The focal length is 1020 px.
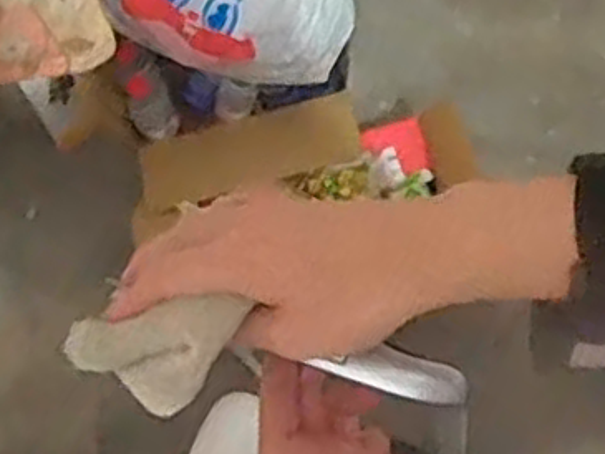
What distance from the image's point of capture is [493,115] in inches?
65.61

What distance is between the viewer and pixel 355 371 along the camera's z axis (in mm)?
499

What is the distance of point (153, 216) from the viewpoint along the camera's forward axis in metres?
1.509

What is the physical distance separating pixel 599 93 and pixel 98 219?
0.868 metres

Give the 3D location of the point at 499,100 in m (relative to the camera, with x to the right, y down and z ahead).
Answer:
(0.330, -0.212, 1.672)

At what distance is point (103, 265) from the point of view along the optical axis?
1736mm

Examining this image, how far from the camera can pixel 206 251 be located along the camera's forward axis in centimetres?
46.9

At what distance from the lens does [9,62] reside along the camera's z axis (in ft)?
4.184

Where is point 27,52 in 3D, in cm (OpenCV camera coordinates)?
(-34.2, -21.9, 127.9)

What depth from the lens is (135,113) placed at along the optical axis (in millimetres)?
1567

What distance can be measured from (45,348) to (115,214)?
249mm

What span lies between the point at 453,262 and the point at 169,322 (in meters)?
0.130

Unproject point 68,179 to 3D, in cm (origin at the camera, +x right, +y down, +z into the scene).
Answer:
(-39.1, -8.2, 174.6)

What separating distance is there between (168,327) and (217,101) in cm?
119.7

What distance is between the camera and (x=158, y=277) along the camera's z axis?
0.485m

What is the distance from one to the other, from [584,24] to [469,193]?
4.509 feet

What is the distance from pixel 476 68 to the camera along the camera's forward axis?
1696mm
